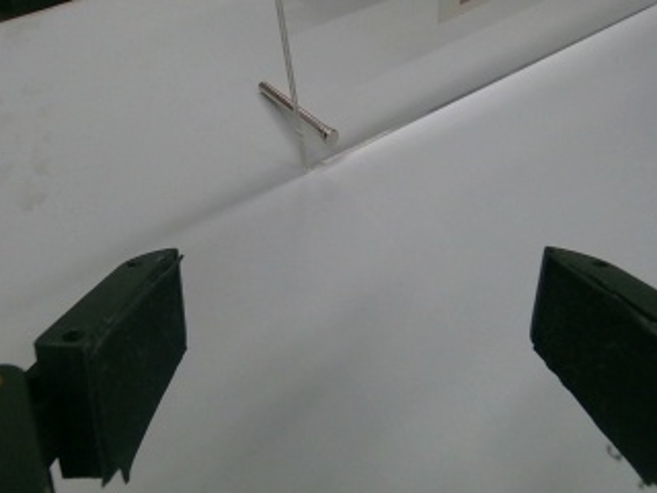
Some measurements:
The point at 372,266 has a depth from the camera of 18.5 cm.
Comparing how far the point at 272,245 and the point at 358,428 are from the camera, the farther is the point at 272,245.
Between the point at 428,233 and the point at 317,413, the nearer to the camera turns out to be the point at 317,413.
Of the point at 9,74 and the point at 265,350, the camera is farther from the point at 9,74.
